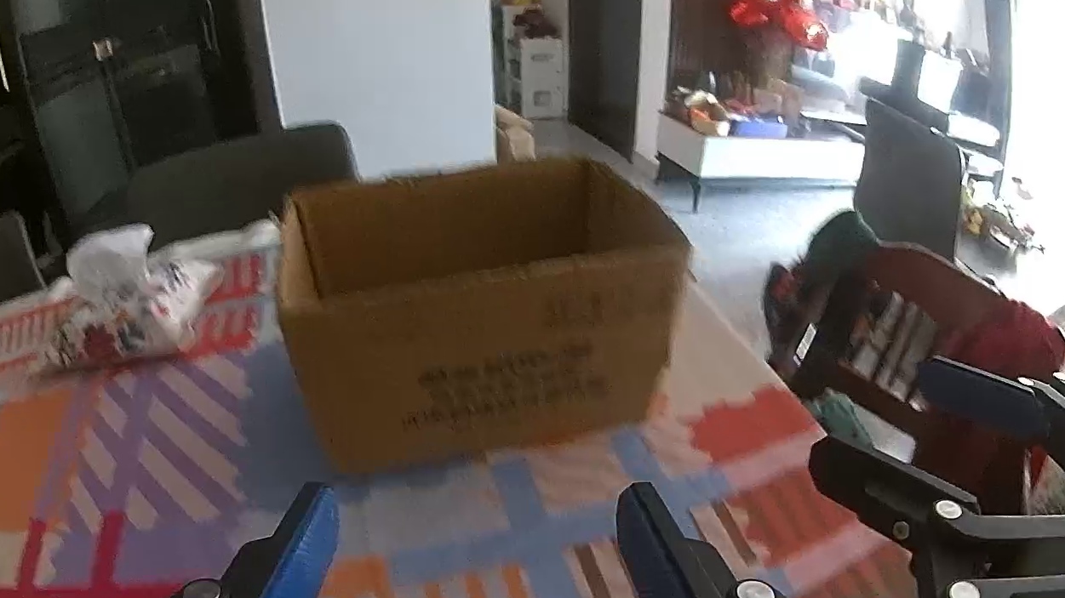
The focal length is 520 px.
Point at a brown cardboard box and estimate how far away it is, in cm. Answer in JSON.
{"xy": [495, 306], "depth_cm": 26.9}
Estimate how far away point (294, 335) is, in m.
0.254
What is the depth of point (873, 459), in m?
0.103
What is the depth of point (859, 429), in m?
0.463
